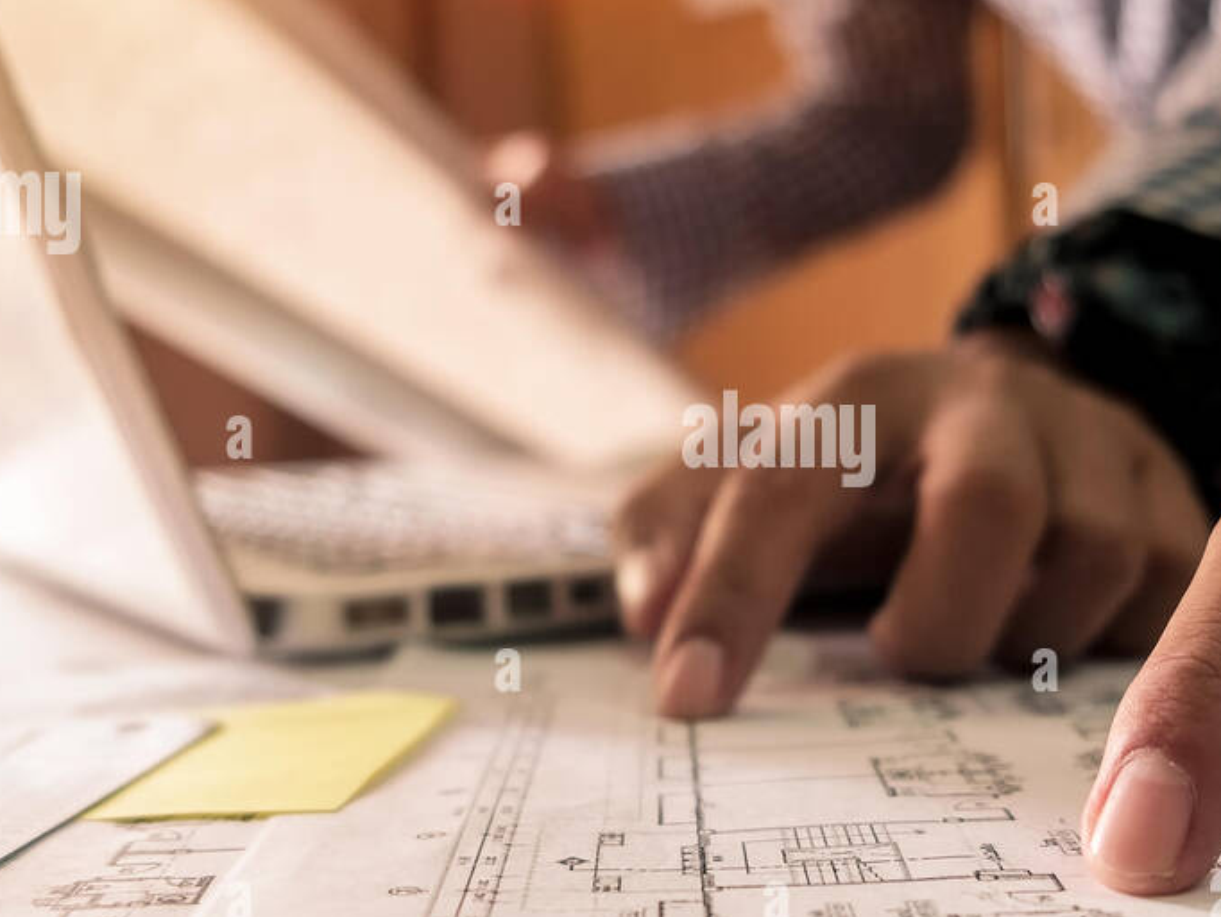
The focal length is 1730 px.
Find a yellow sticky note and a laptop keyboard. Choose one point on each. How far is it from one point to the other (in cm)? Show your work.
Yellow sticky note: at (281, 758), depth ~ 31.7 cm
Laptop keyboard: at (391, 518), depth ~ 52.1 cm
Offset across the image ~ 5.1 cm
Depth offset = 52.1 - 31.7 = 20.4 cm
Distance = sqrt(offset across the image**2 + depth offset**2) = sqrt(5.1**2 + 20.4**2) = 21.0 cm
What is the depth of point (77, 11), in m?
0.500
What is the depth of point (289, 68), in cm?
52.5
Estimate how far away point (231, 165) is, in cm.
56.9
